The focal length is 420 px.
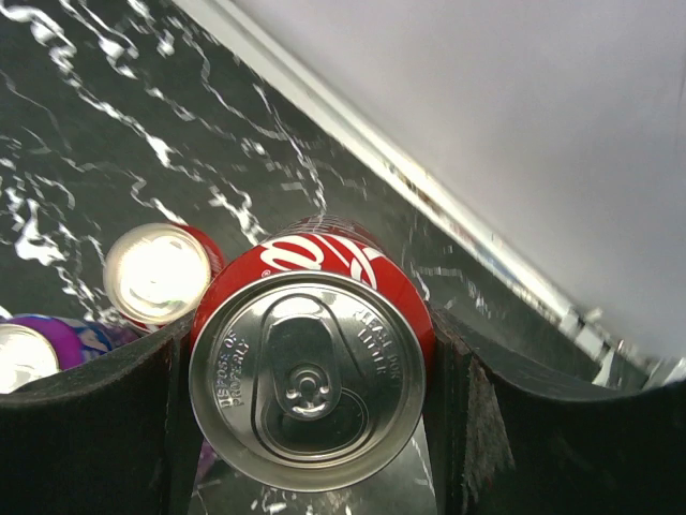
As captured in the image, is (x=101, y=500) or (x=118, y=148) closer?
(x=101, y=500)

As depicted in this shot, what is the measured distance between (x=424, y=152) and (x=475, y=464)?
0.330 m

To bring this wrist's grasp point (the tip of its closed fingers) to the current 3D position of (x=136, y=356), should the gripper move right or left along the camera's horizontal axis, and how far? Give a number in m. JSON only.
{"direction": "left", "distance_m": 0.037}

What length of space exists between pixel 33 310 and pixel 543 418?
37.8cm

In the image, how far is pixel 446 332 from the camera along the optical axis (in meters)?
0.110

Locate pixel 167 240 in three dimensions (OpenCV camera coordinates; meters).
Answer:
(-0.095, -0.011, 0.227)

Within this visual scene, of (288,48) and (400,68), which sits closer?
(400,68)

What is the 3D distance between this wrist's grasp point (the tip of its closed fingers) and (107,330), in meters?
0.196

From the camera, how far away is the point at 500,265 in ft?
1.199

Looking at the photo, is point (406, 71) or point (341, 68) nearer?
point (406, 71)

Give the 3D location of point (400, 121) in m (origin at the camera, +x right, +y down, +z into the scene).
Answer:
(0.051, -0.125, 0.376)

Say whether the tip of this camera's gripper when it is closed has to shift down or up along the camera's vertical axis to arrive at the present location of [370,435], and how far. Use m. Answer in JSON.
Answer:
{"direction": "down", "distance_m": 0.026}

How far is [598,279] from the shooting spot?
1.103 feet

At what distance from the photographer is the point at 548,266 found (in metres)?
0.367

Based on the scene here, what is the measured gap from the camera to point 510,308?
352 mm

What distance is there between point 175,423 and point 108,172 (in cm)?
32.0

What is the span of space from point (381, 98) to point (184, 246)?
9.09 inches

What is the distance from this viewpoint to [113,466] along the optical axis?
0.224 ft

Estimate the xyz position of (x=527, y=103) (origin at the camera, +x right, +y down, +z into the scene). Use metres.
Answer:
(0.116, -0.100, 0.265)

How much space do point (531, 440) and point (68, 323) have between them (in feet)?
0.836

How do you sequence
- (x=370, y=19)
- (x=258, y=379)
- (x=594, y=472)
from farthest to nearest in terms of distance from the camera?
(x=370, y=19) > (x=258, y=379) > (x=594, y=472)

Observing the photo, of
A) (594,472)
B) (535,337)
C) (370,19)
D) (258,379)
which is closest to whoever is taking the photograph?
(594,472)

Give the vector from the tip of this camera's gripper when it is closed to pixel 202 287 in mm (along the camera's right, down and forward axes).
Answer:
(-67, -3, 75)

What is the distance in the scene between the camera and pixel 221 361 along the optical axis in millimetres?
100

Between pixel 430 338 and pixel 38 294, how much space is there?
339 millimetres

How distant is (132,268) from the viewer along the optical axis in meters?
0.224

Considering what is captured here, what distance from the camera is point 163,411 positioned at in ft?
0.291
